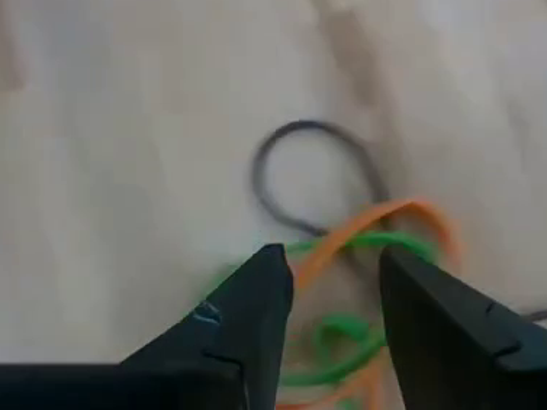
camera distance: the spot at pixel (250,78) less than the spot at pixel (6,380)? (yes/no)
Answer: no
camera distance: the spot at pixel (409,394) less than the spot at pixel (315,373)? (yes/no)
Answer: yes
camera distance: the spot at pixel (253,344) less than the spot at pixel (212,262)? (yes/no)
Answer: yes
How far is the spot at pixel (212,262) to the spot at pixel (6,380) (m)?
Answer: 0.11 meters
